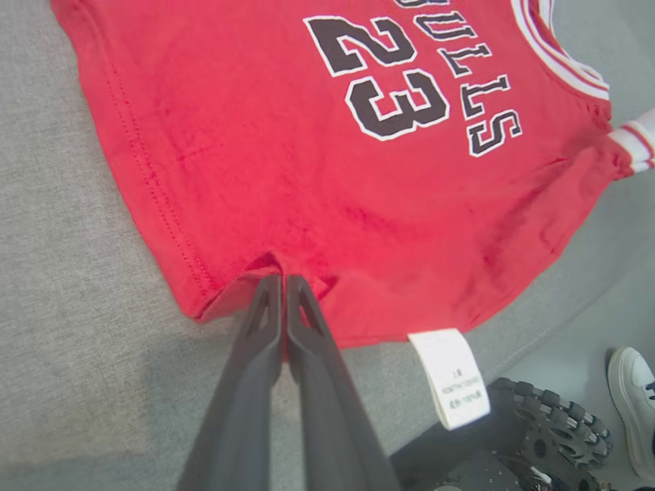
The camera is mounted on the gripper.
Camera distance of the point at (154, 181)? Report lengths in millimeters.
Around 146 mm.
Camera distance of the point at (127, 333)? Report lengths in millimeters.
Around 136 mm.
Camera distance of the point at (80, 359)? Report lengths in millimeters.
Around 127 mm.
